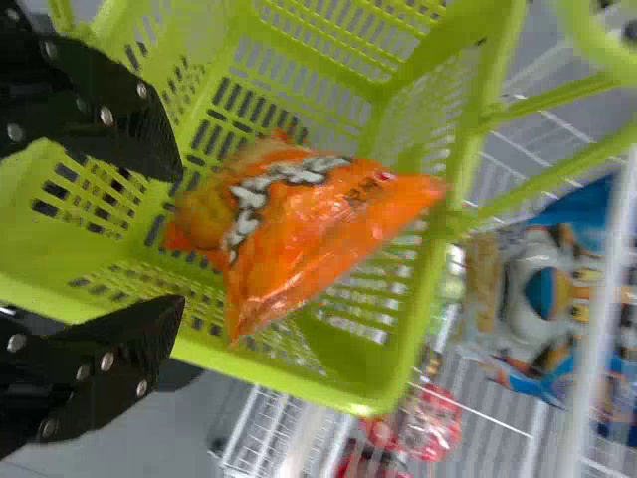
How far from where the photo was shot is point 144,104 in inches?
5.39

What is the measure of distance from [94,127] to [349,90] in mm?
377

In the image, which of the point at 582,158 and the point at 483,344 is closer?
the point at 582,158

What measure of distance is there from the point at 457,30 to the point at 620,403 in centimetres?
34.5

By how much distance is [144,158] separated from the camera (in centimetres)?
14.8

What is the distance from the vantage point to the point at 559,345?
14.69 inches

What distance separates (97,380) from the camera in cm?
12.2

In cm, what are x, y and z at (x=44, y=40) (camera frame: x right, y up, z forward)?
(-7.2, 5.1, 10.1)

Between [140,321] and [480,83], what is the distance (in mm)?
259

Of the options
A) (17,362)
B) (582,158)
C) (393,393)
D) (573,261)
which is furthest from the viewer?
(573,261)

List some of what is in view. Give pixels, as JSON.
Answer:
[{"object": "orange snack bag", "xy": [308, 213]}]

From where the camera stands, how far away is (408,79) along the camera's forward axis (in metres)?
0.408

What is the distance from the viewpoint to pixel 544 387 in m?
0.382

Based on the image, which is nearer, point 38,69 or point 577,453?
point 38,69

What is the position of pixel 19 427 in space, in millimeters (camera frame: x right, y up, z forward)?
(-81, -51, 104)

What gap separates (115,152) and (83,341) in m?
0.065

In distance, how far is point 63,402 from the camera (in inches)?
4.50

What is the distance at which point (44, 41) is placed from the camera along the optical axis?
0.101m
